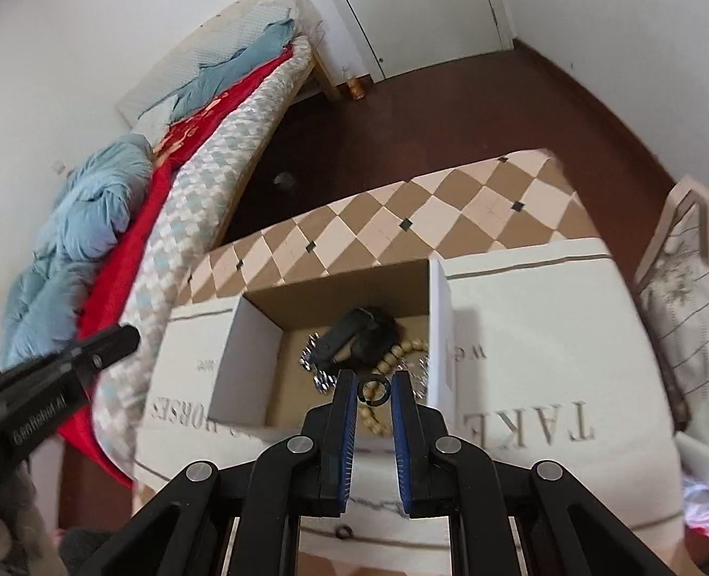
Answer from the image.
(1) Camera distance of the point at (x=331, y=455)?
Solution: 7.2 centimeters, roughly.
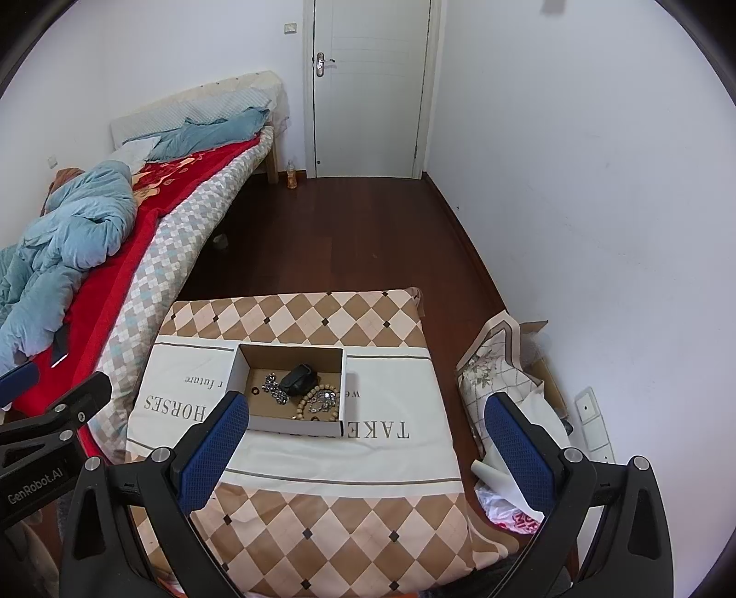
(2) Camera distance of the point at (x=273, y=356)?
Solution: 45.0 centimeters, roughly.
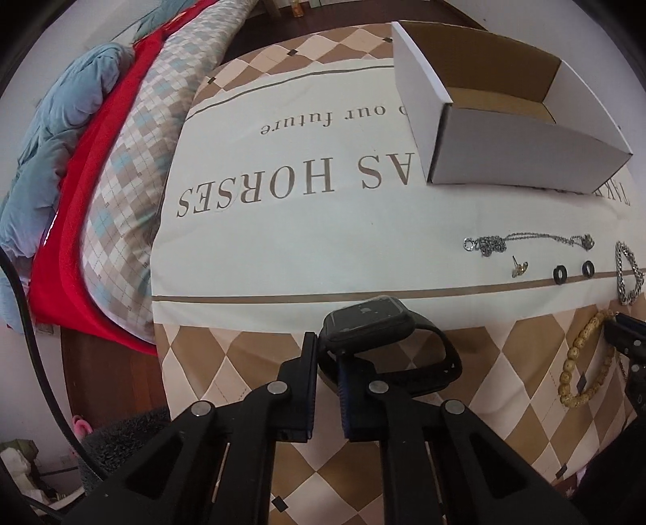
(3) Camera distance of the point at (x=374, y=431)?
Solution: 6.4 centimeters, roughly.
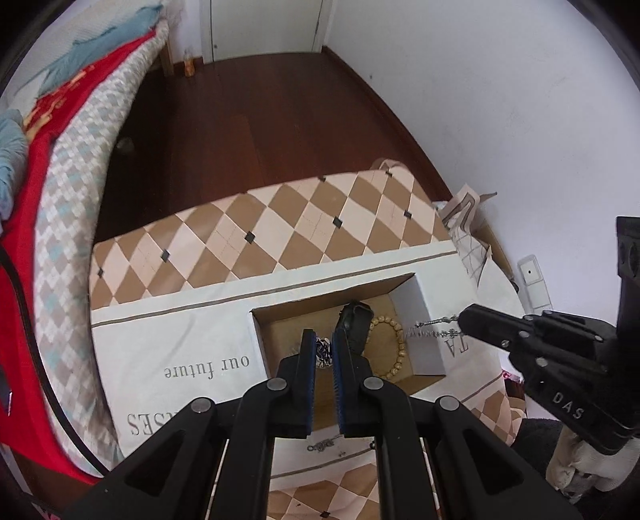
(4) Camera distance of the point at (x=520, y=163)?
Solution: 55.1 centimeters, roughly.
